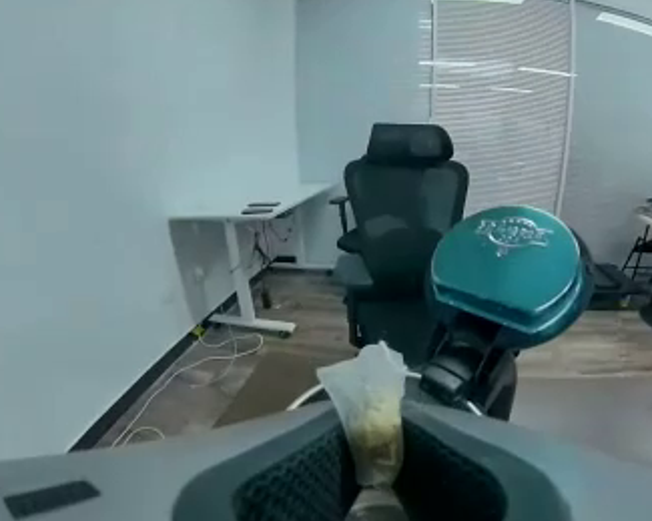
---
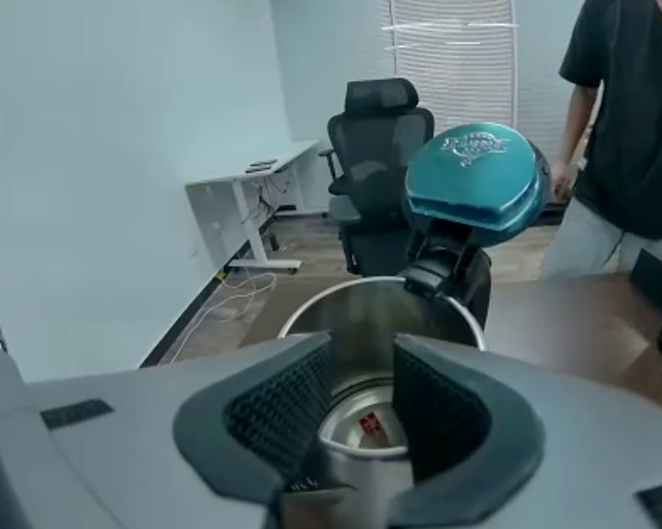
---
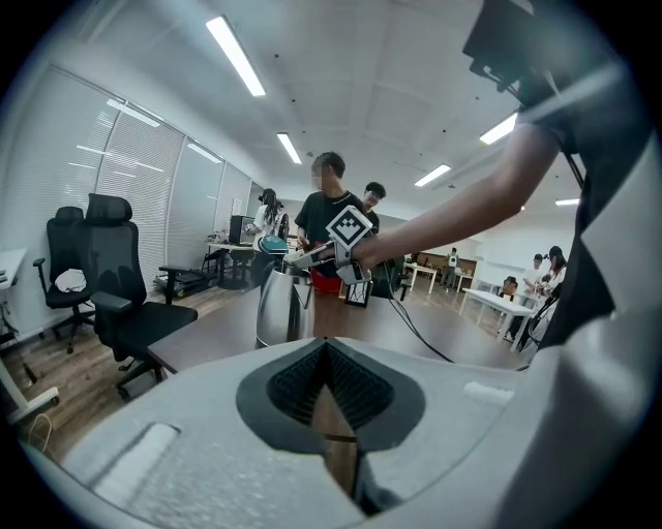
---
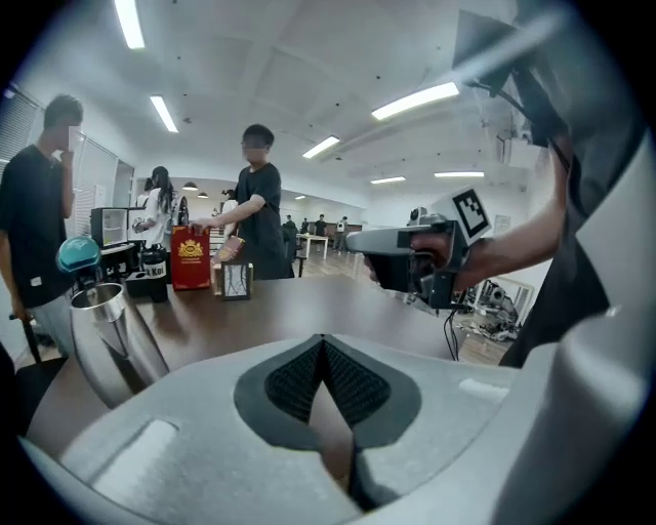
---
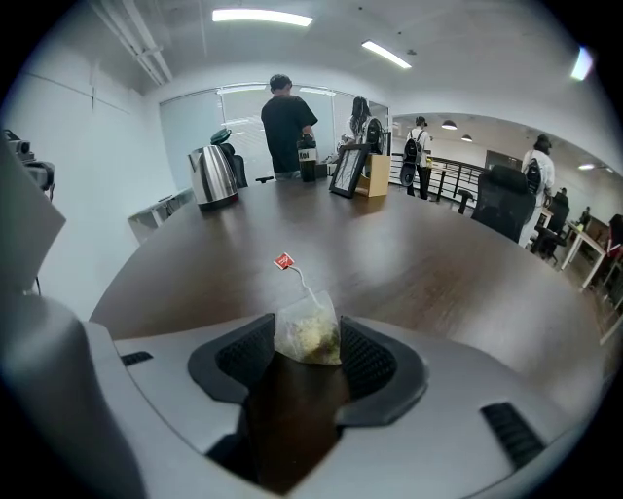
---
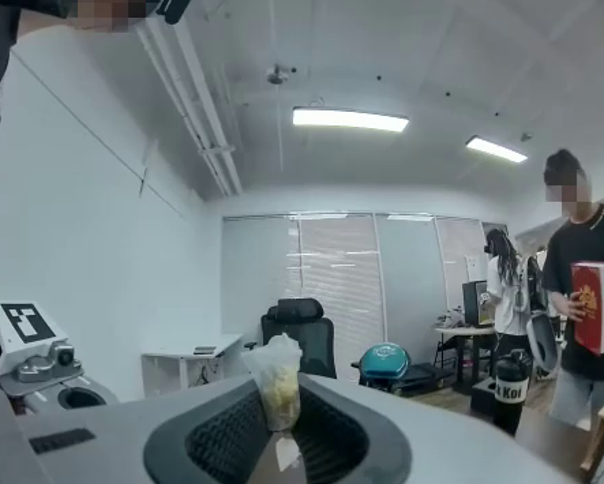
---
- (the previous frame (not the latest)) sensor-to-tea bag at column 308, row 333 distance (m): 0.10
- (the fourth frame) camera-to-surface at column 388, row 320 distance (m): 0.54
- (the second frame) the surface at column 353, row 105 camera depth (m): 1.03
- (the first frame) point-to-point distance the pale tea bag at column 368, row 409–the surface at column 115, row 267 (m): 1.59
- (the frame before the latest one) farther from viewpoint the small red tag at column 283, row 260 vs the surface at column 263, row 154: surface at column 263, row 154
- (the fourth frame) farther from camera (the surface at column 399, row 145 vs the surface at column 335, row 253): surface at column 335, row 253
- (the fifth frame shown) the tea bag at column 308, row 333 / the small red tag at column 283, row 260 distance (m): 0.10
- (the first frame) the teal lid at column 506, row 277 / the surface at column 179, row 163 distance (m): 1.83
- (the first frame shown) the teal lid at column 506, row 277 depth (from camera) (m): 0.13
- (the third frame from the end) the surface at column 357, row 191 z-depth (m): 5.65
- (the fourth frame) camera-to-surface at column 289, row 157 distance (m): 4.12
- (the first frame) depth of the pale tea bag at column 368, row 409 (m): 0.09
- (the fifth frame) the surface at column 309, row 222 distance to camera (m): 0.27
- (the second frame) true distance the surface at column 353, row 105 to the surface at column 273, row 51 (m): 1.66
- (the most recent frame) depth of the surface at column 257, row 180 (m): 3.06
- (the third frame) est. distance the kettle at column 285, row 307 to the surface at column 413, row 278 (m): 5.06
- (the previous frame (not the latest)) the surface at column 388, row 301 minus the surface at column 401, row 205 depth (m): -0.21
